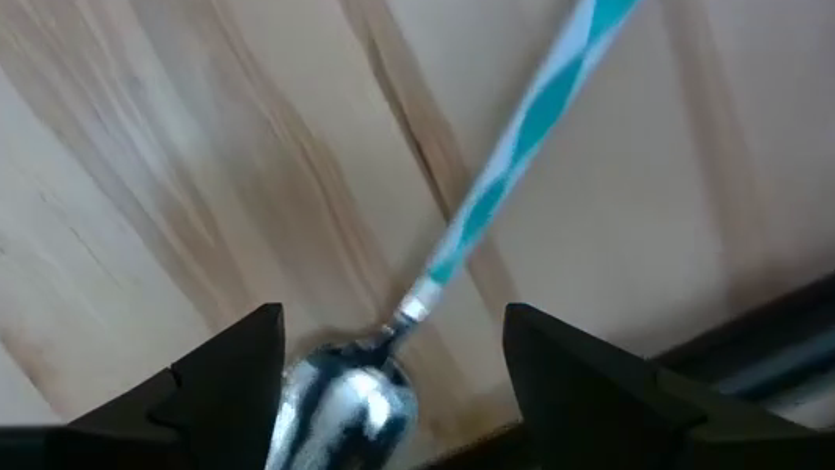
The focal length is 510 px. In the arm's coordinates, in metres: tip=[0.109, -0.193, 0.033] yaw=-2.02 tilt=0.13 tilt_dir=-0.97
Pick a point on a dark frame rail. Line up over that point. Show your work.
Dark frame rail: at (766, 342)
Going straight down, the gripper lands at: (373, 270)
Offset right in the picture ≈ 0.119 m
Offset up in the picture ≈ -0.023 m
Picture right, in the arm's axes = (cos(yaw), sin(yaw)) = (cos(-2.02), sin(-2.02)) = (-0.434, -0.901)
Picture up, in the arm's axes = (-sin(yaw), cos(yaw)) = (0.901, -0.434)
Move = offset right × picture right + offset up × picture up = 0.119 × (-0.434, -0.901) + (-0.023) × (0.901, -0.434) = (-0.072, -0.097) m
Target = tip + move = (0.109, -0.193) + (-0.072, -0.097) = (0.037, -0.290) m
Length of the move = √((-0.072)² + (-0.097)²) = 0.121 m
Lined up to begin with (within 0.02 m)? 0.121 ≥ 0.02, so no
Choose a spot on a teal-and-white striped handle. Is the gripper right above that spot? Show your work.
Teal-and-white striped handle: at (530, 124)
Going straight down, the gripper lands at: (373, 270)
Offset right in the picture ≈ 0.043 m
Offset up in the picture ≈ 0.042 m
Picture right, in the arm's axes = (cos(yaw), sin(yaw)) = (cos(-2.02), sin(-2.02)) = (-0.434, -0.901)
Picture up, in the arm's axes = (-sin(yaw), cos(yaw)) = (0.901, -0.434)
Move = offset right × picture right + offset up × picture up = 0.043 × (-0.434, -0.901) + 0.042 × (0.901, -0.434) = (0.019, -0.057) m
Target = tip + move = (0.109, -0.193) + (0.019, -0.057) = (0.128, -0.250) m
Length of the move = √(0.019² + (-0.057)²) = 0.060 m
Lined up (within 0.02 m)? 0.060 ≥ 0.02, so no
